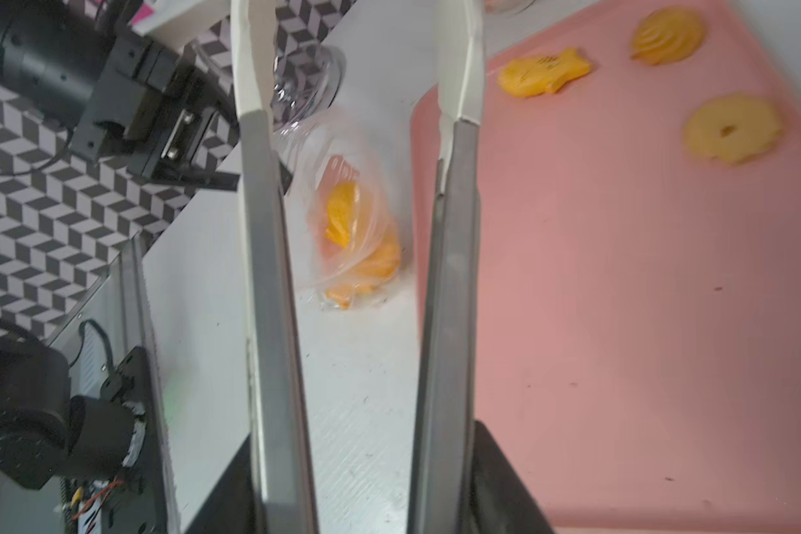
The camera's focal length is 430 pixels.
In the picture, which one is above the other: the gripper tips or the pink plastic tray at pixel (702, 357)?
In the picture, the pink plastic tray at pixel (702, 357) is above the gripper tips.
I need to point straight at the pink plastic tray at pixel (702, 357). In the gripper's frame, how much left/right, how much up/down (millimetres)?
It's 164 millimetres right and 59 millimetres down.
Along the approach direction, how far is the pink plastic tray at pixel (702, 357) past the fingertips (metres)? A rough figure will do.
The pink plastic tray at pixel (702, 357): 0.09 metres.
